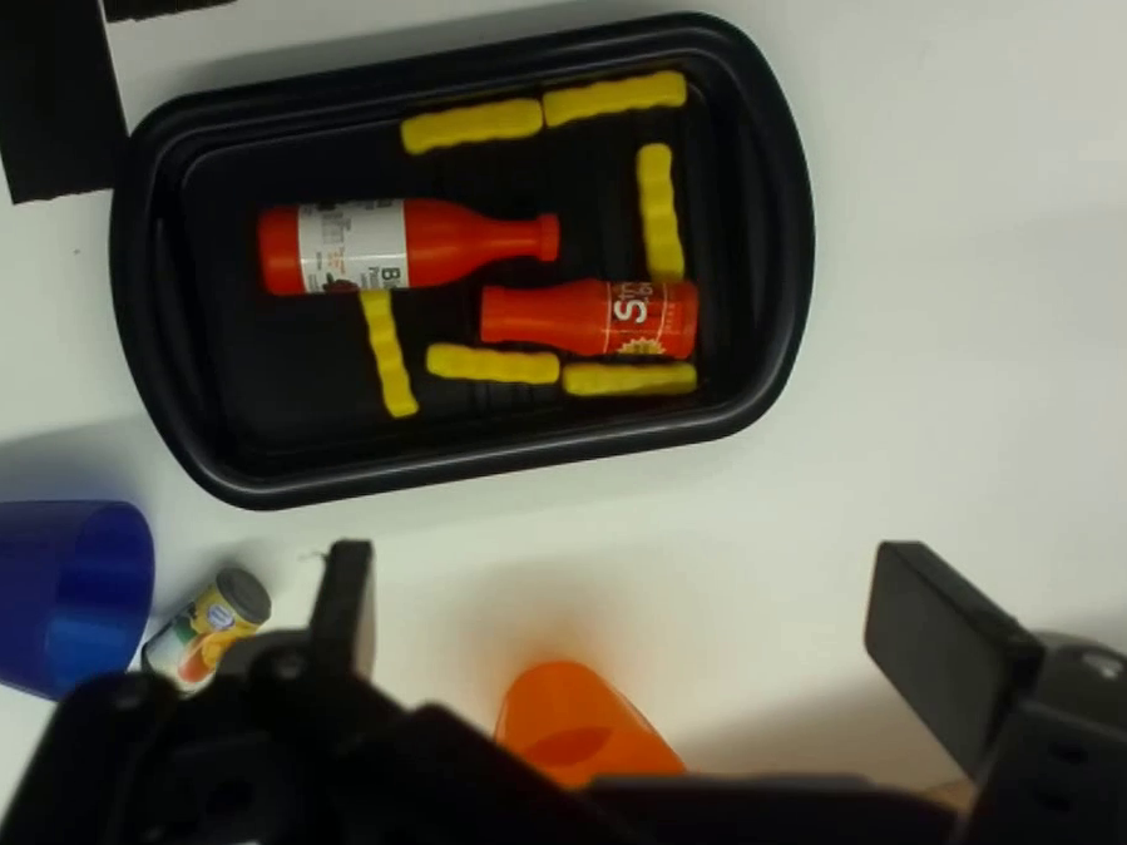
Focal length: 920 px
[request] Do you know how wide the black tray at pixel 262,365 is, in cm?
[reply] roughly 15.5 cm
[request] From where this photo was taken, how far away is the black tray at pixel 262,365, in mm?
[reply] roughly 368 mm
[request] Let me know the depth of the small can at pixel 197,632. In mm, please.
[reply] roughly 367 mm
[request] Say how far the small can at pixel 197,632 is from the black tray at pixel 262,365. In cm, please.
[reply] roughly 11.0 cm
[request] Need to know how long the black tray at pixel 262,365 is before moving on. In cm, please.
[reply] roughly 25.9 cm
